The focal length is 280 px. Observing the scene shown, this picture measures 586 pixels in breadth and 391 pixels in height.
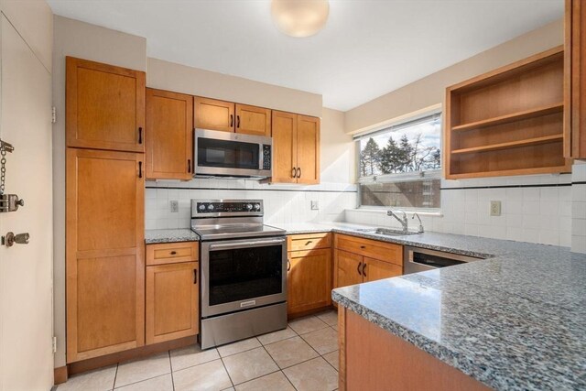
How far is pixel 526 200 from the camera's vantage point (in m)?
2.00

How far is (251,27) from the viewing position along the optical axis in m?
1.95

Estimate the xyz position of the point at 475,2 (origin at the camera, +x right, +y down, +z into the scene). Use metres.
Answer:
(1.10, -1.16, 1.67)

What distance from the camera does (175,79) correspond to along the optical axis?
250 cm

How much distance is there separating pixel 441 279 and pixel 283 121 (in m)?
2.26

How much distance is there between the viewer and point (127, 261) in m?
1.99

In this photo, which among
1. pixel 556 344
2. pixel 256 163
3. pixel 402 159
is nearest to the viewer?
pixel 556 344

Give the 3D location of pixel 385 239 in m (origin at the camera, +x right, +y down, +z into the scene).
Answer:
(0.74, 0.35, 2.24)

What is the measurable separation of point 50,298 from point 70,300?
0.11m

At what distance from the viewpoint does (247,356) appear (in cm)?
208

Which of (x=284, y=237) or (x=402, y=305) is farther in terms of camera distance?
(x=284, y=237)

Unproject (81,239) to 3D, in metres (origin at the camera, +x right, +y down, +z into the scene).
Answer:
(-1.41, 0.29, 1.86)

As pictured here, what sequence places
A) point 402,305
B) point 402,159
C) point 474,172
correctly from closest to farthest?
point 402,305, point 474,172, point 402,159

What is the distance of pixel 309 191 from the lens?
342 centimetres

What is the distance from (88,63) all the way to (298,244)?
83.6 inches

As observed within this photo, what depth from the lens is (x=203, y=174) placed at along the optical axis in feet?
8.05

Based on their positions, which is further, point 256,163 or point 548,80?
point 256,163

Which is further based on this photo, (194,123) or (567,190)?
(194,123)

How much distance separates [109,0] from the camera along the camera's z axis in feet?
5.62

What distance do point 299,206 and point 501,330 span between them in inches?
108

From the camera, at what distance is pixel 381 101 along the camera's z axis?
10.5 feet

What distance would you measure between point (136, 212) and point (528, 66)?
2856mm

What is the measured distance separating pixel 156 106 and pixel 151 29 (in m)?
0.56
